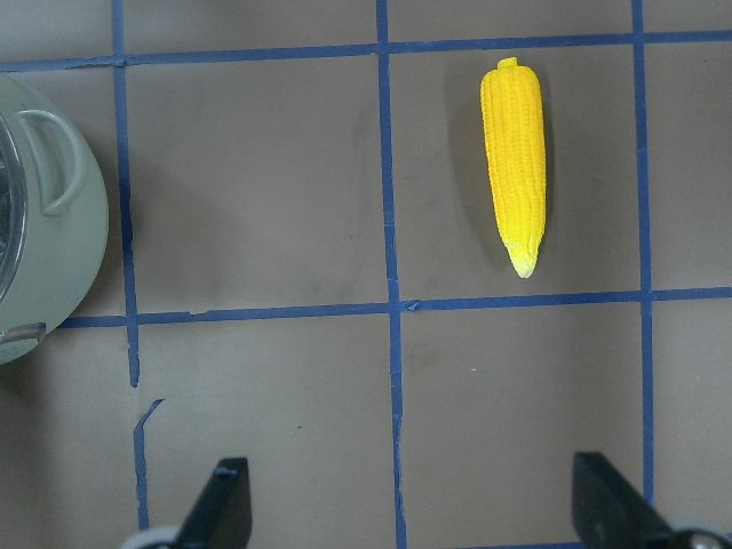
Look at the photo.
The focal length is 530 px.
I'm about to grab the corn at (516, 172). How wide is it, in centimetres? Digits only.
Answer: 4.8
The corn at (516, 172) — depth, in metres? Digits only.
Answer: 0.447
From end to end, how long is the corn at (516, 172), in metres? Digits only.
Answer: 0.189
